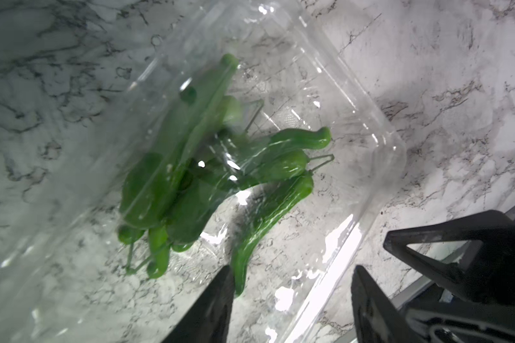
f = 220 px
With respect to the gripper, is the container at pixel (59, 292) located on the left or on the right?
I'm going with left.
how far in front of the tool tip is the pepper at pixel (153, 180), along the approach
Still 3.0cm.
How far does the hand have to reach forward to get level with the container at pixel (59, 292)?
Close to 1.2cm.
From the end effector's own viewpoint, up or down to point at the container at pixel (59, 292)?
Down from the camera's view.
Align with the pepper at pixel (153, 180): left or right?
Should be left.
